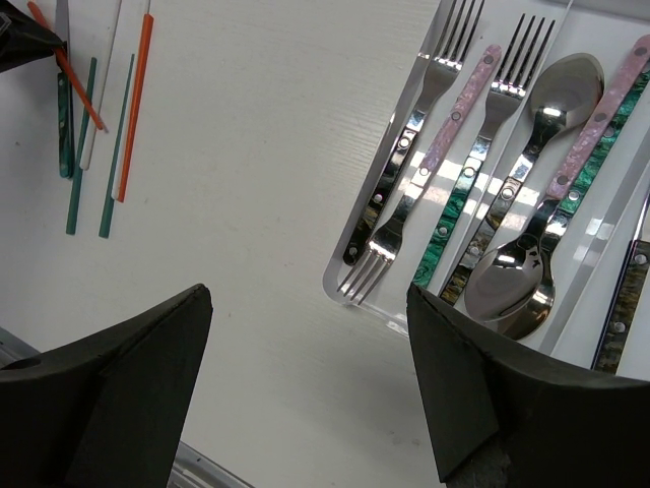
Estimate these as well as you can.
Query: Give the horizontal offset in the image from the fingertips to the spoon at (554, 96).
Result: 16.3 cm to the right
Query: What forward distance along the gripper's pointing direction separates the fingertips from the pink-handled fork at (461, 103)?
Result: 18.8 cm
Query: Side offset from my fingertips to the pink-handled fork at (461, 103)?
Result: 10.6 cm to the right
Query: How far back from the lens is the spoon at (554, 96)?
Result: 27.1 cm
